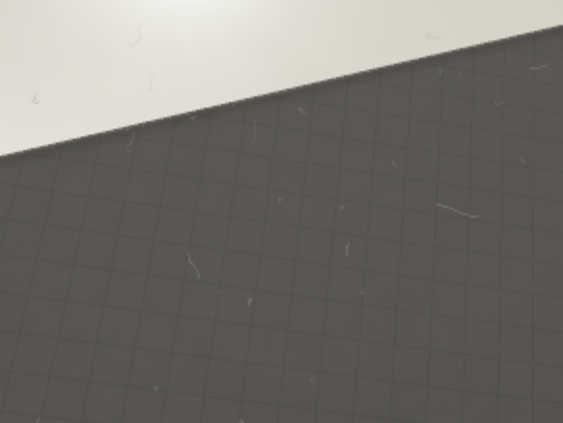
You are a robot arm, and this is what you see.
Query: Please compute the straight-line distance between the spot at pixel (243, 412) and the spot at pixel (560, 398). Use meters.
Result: That's roughly 0.099 meters.
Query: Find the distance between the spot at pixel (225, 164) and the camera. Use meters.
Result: I'd say 0.279 meters.
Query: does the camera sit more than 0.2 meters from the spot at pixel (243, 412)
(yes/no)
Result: yes
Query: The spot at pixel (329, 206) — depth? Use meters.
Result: Close to 0.279 meters.
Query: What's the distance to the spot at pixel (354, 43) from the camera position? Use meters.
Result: 0.297 meters.
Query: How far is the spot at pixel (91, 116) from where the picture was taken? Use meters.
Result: 0.277 meters, roughly.
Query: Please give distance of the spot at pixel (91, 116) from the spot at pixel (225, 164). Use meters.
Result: Approximately 0.046 meters.
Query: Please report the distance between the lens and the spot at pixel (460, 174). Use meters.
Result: That's 0.288 meters.
